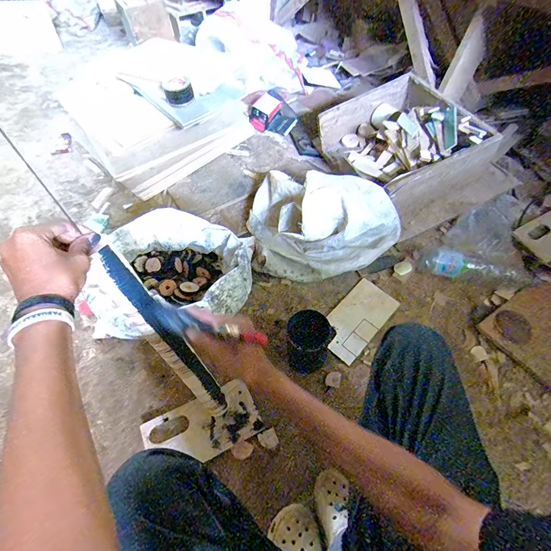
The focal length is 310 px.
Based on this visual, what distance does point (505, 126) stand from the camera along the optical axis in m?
1.298

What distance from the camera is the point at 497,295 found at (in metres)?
0.904

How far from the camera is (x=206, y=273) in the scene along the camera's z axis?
83.2 centimetres

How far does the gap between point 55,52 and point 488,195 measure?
7.077ft

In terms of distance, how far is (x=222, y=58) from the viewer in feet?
4.590

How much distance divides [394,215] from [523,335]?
0.473m

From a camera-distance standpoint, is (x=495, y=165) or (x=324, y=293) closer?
(x=324, y=293)

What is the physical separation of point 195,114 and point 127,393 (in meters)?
0.962

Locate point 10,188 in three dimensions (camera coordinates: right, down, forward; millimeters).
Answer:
(-930, -307, 1078)

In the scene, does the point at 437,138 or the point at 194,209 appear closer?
the point at 437,138

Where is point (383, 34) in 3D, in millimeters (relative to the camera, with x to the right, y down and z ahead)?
(509, -1134, 1441)

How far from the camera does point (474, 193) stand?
1.008m

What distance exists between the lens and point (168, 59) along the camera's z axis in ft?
4.840

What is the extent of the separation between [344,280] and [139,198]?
2.506 ft

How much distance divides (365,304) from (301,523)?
528mm

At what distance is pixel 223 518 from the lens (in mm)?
369

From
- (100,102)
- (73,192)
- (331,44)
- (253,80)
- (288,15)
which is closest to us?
(73,192)

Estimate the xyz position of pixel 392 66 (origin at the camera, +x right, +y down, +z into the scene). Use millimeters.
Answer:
(534, -956, 1405)

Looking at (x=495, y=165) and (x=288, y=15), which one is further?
(x=288, y=15)

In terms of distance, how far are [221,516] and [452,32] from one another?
1522mm

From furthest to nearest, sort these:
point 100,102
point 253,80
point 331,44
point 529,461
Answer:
point 331,44, point 253,80, point 100,102, point 529,461

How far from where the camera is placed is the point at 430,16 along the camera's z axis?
1160 millimetres

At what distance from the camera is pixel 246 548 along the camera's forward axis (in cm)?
35.2
